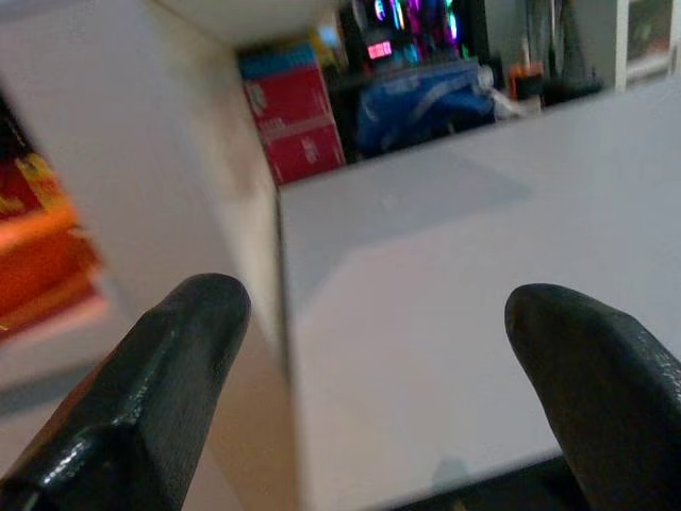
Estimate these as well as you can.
Question: What distance separates point <412, 454> from point <430, 76>? Answer in mm.
Answer: That's roughly 813 mm.

Question: I'd like to know which is nearer the camera: point <412, 454> or point <663, 390>.
Answer: Point <663, 390> is in front.

Question: point <302, 292> vs point <430, 76>, which is further away
Answer: The farther one is point <430, 76>.

Question: So how far away from us is point <437, 466> in this picture? Answer in mm.
Answer: 208 mm from the camera.

Question: Is point <184, 463> or point <112, 84> the nearer one?
Answer: Point <184, 463> is nearer.

Question: In the actual world, point <184, 463> is how far from point <663, 390>? Answer in mm.
Answer: It's about 74 mm.

